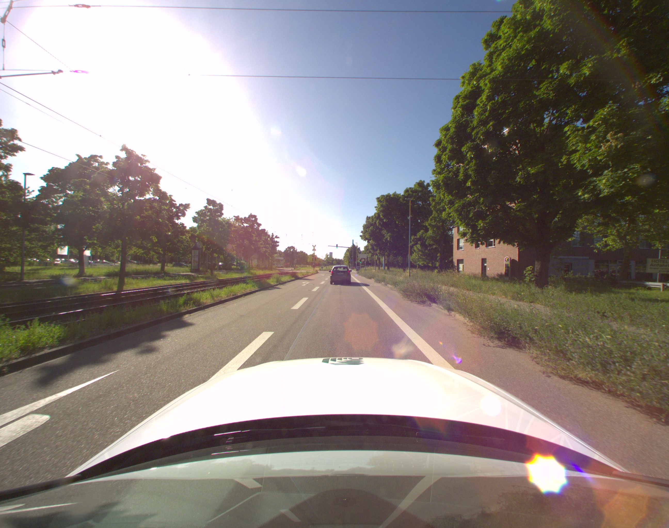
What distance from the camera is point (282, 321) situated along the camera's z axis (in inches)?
265

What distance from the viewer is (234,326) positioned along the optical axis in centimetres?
624

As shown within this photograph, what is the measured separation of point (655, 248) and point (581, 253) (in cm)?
2058

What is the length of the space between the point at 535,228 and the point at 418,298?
6636 millimetres

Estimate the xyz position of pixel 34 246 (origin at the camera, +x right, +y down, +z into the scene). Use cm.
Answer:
(-3369, -172, 2769)

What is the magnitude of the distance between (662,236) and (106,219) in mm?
35272

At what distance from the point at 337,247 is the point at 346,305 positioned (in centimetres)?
4386

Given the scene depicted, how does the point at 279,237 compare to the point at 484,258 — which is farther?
the point at 279,237

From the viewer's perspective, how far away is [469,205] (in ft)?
40.0

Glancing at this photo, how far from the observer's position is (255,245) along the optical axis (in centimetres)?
3931

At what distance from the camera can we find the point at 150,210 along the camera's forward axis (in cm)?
1726

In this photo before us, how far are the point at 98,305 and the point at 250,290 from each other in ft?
19.9

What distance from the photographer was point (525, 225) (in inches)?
490

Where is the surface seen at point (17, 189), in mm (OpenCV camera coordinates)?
(-24283, -5484, 18901)

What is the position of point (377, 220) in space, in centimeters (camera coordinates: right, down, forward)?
(537, -568, 3460)

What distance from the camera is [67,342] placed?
183 inches

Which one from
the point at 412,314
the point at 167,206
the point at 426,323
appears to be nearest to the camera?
the point at 426,323

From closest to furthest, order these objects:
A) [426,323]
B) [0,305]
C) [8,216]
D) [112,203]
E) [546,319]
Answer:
[546,319] → [426,323] → [0,305] → [112,203] → [8,216]

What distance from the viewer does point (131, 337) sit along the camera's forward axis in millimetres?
5319

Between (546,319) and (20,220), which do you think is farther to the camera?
(20,220)

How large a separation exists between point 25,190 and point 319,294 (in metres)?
24.9

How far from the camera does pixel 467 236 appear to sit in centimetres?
1154

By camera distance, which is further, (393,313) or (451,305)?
(393,313)
